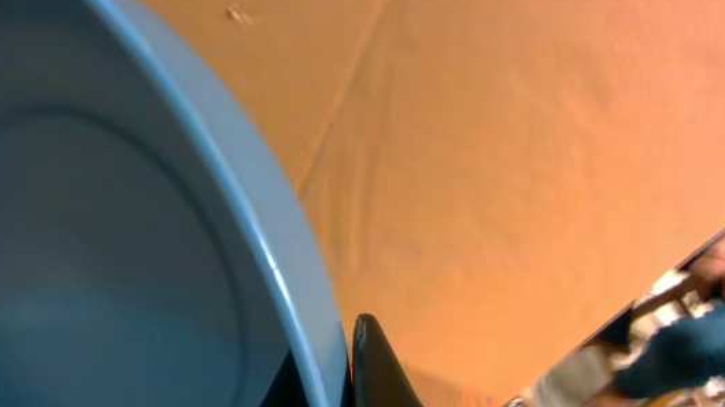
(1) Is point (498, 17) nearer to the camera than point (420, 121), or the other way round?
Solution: point (498, 17)
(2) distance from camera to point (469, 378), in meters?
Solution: 0.656
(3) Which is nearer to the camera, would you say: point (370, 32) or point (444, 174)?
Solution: point (370, 32)
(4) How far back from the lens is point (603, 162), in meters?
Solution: 0.438
